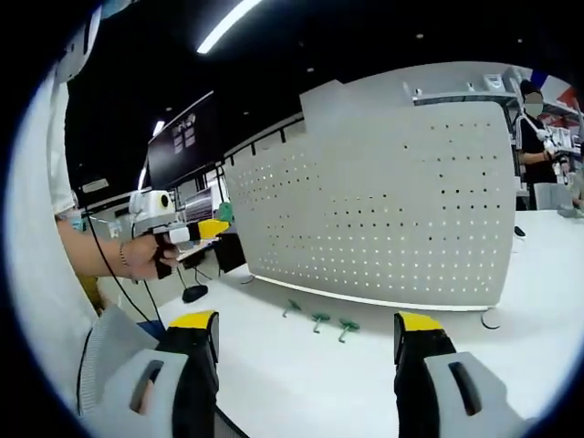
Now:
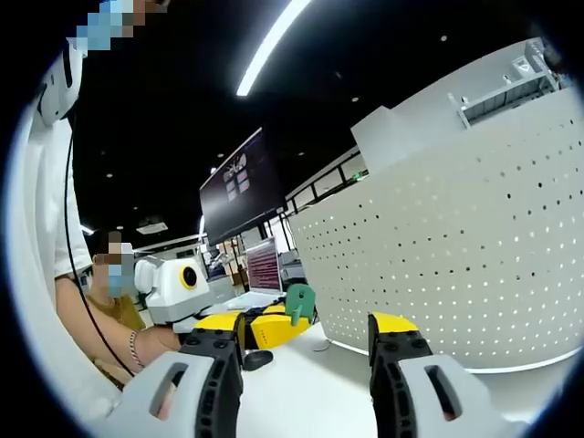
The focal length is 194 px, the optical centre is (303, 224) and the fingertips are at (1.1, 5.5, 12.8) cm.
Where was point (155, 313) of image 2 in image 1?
[140, 226]
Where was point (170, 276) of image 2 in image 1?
[154, 199]
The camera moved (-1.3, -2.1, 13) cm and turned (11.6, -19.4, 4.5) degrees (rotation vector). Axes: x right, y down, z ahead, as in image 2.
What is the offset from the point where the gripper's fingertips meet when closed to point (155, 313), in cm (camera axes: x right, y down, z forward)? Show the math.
In image 1: (140, 226)
Lens distortion: too large to triangulate
Estimated depth ≈ 14.2 cm
Right of the camera ≈ -15.4 cm
Down from the camera ≈ 9.3 cm
Offset = (right, down, depth) - fingertips = (-15.4, 9.3, 14.2) - (1.1, 5.5, 12.8) = (-16.5, 3.8, 1.4) cm
Between the fingers? no
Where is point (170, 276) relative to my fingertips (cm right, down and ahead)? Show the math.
In image 1: (154, 199)
Lens distortion: too large to triangulate
Estimated depth ≈ 15.7 cm
Right of the camera ≈ -13.5 cm
Down from the camera ≈ 5.3 cm
Offset = (right, down, depth) - fingertips = (-13.5, 5.3, 15.7) - (1.1, 5.5, 12.8) = (-14.6, -0.2, 2.9) cm
Between the fingers? no
